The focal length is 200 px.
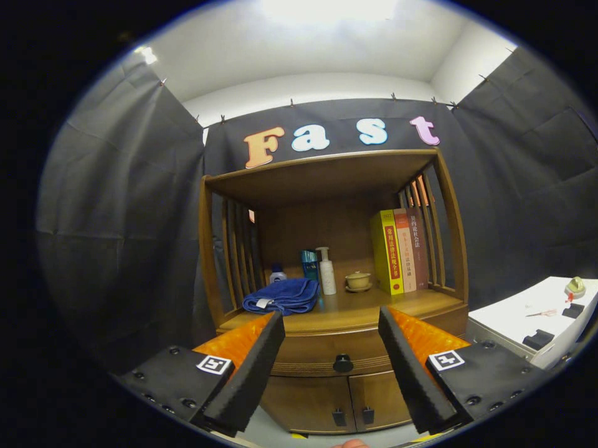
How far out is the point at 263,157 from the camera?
1.313 metres

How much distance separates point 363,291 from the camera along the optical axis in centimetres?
63.1

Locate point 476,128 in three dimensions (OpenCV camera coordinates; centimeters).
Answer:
(134.5, -91.8, 96.2)

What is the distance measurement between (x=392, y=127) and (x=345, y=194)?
3.079 feet

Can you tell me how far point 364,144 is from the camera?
1.179 metres

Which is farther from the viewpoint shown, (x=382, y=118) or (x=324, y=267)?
(x=382, y=118)

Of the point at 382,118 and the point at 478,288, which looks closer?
the point at 478,288

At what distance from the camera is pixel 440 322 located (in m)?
0.301

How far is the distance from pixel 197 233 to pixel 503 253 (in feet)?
6.359

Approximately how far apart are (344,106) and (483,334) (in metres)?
1.750

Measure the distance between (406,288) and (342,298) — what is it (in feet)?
0.657

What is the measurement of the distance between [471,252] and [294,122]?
157.1cm

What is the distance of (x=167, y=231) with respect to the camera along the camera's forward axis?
2.885 feet

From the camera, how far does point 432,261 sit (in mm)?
476

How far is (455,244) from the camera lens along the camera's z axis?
35.2 centimetres

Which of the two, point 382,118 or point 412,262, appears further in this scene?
point 382,118

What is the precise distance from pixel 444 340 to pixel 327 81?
2102 mm

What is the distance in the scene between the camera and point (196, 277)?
37.50 inches

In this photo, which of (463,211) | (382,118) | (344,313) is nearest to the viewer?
(344,313)

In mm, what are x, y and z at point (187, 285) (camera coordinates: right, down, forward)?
(-585, 343, 887)

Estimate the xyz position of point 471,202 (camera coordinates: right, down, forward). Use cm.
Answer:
(107.7, -17.5, 94.4)

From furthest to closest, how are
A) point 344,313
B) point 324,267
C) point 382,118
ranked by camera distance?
point 382,118 > point 324,267 > point 344,313

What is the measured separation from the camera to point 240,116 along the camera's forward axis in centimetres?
147.9
